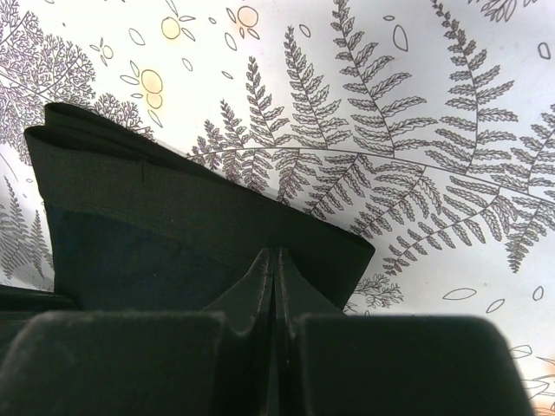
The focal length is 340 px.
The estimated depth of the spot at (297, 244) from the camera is 15.0 centimeters.
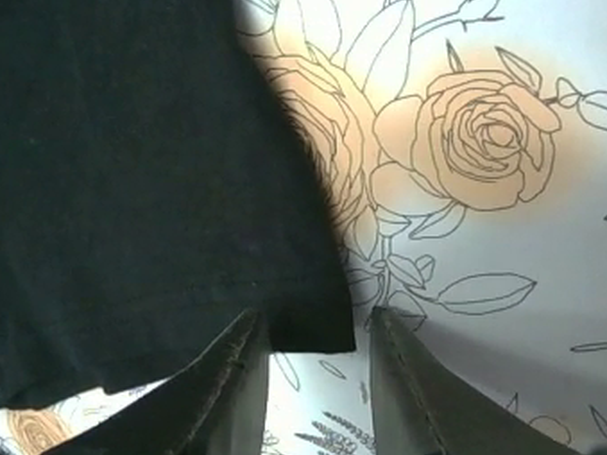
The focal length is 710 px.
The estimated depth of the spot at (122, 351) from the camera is 19.8 centimeters.
